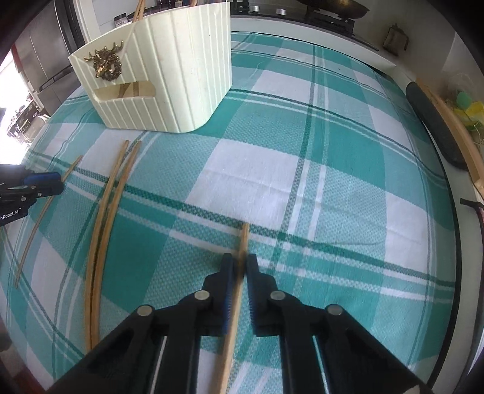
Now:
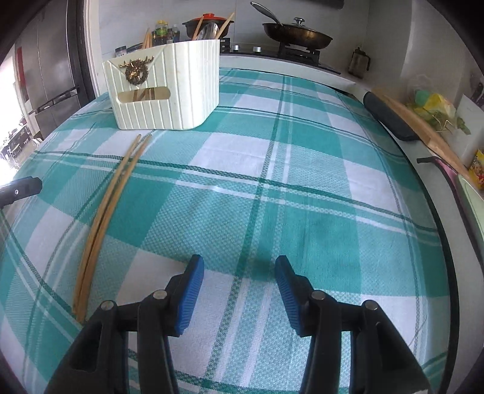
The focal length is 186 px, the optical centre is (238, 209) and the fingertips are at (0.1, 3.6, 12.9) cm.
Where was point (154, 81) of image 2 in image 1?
[131, 75]
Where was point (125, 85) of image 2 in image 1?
[98, 80]
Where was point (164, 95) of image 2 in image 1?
[148, 91]
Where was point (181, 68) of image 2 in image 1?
[164, 53]
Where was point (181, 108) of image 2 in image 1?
[174, 106]
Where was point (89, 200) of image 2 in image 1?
[78, 243]
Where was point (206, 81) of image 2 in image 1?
[209, 61]
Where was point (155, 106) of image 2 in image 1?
[140, 104]
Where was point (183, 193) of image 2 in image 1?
[179, 254]
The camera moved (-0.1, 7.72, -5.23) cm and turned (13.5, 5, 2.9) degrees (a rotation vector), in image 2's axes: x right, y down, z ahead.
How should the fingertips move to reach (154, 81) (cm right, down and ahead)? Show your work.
Same point in image 1: (131, 75)
Lens distortion: too large to triangulate
Depth ≈ 17.4 cm
Right of the camera ≈ -10.5 cm
Down from the camera ≈ -15.9 cm
Offset = (right, down, depth) - fingertips = (-10.5, -15.9, 17.4) - (0.1, 3.6, 12.9) = (-10.6, -19.5, 4.5) cm
If I closed now, would that point be between the fingertips? no
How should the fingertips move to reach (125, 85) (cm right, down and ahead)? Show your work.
Same point in image 1: (98, 80)
Lens distortion: too large to triangulate
Depth ≈ 17.7 cm
Right of the camera ≈ -15.5 cm
Down from the camera ≈ -17.1 cm
Offset = (right, down, depth) - fingertips = (-15.5, -17.1, 17.7) - (0.1, 3.6, 12.9) = (-15.6, -20.7, 4.8) cm
If I closed now, would that point be between the fingertips? no
